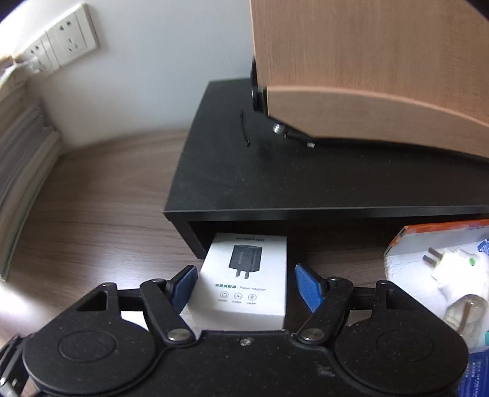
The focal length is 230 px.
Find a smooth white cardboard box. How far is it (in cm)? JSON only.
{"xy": [244, 284], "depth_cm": 11.7}
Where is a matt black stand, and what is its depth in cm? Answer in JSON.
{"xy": [305, 177], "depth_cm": 14.7}
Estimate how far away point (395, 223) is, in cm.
20.0
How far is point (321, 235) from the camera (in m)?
0.205
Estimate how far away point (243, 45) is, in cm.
22.2
